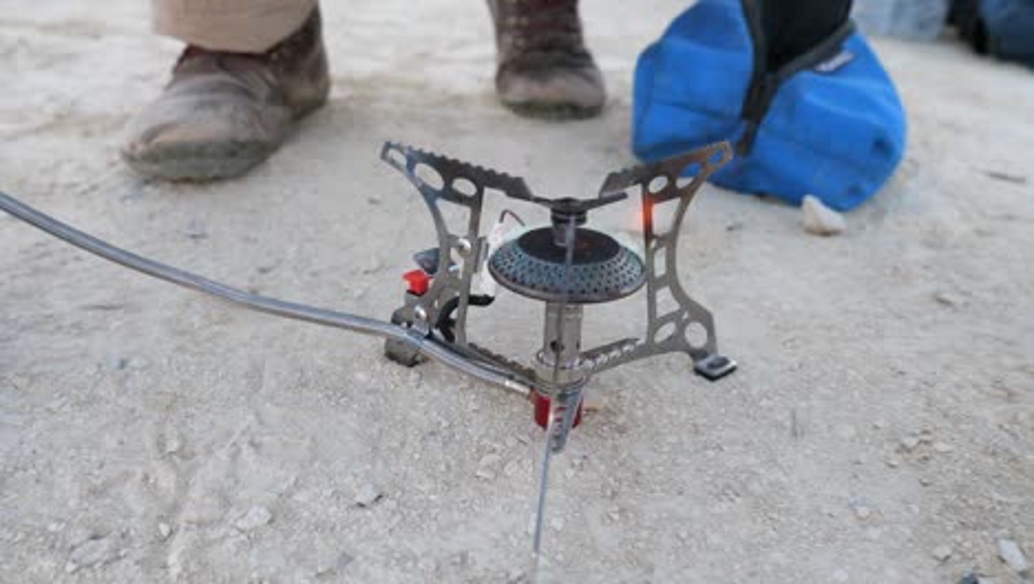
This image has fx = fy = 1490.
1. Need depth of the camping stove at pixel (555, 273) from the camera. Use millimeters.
I'd estimate 563 mm.
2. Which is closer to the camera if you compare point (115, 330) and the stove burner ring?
Going with the stove burner ring.
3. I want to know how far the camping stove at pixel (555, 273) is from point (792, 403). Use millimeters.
Just about 149 mm.
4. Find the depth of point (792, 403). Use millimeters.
The depth is 652 mm.
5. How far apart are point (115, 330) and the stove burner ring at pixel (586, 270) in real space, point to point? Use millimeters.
They're about 244 mm apart.
